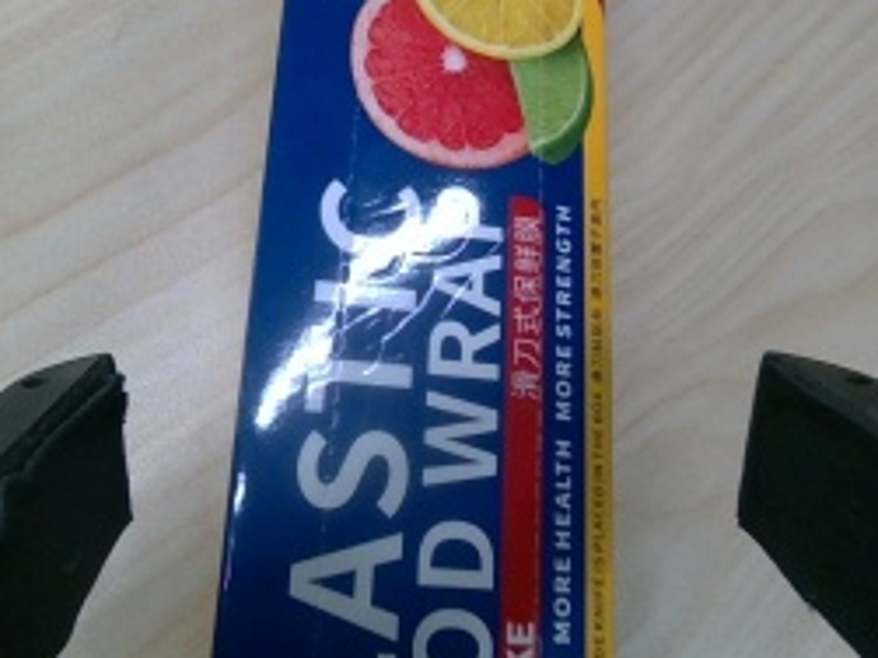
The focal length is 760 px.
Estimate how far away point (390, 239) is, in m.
0.103
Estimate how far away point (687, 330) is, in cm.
16.6
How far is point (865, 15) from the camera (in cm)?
19.6
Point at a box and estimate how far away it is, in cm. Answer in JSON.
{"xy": [414, 607], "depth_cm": 9.2}
